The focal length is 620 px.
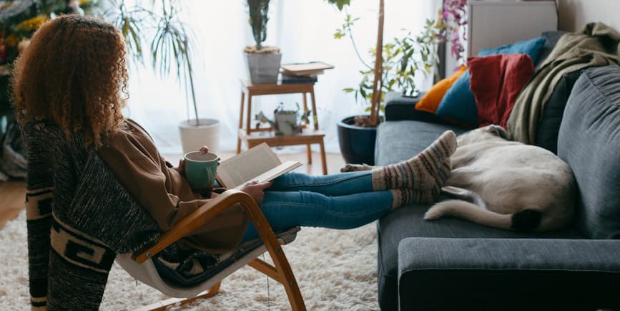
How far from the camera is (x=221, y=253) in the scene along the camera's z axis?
1711 millimetres

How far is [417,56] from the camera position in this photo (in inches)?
155

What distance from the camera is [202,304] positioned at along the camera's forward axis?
2172 millimetres

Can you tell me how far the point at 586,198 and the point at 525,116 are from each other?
72cm

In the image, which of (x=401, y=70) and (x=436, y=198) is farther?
(x=401, y=70)

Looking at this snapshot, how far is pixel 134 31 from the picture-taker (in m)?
3.49

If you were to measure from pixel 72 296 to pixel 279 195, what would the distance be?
2.15 feet

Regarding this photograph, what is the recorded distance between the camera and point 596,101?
1.82 meters

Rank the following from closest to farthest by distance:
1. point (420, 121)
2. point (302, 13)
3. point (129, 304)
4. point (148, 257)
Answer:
1. point (148, 257)
2. point (129, 304)
3. point (420, 121)
4. point (302, 13)

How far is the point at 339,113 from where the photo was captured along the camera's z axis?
4.11 m

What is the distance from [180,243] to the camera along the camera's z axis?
5.62ft

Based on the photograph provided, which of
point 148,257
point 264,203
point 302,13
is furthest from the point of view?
point 302,13

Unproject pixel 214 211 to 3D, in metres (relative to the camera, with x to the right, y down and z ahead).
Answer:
(-0.24, 0.14, 1.58)

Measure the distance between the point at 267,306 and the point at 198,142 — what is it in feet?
5.58

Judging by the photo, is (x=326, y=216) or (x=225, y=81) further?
(x=225, y=81)

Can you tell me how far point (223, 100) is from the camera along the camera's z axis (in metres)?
4.09

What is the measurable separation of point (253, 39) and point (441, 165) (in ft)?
7.23

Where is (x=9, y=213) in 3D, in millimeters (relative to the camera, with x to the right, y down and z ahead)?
(-1456, 283, 2982)

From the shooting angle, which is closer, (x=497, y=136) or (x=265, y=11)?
(x=497, y=136)

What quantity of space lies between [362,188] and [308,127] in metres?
1.49

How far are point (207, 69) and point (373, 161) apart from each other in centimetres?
135

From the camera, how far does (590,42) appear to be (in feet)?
7.72

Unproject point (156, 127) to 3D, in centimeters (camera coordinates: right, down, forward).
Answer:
(-104, -19, 415)
